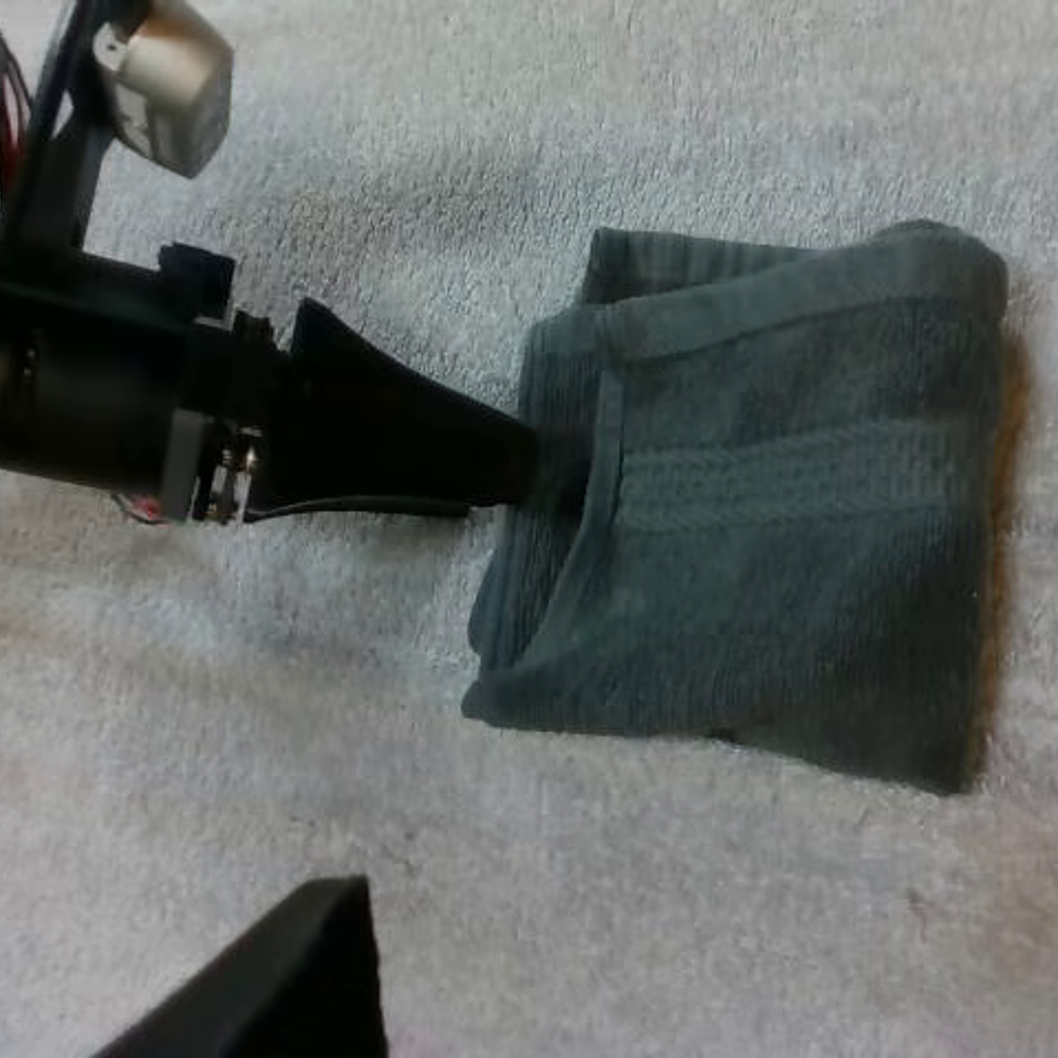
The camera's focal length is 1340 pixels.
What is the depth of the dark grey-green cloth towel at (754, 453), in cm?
40.3
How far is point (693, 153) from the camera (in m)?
0.430
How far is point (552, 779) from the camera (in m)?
0.399
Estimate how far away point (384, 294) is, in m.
0.467
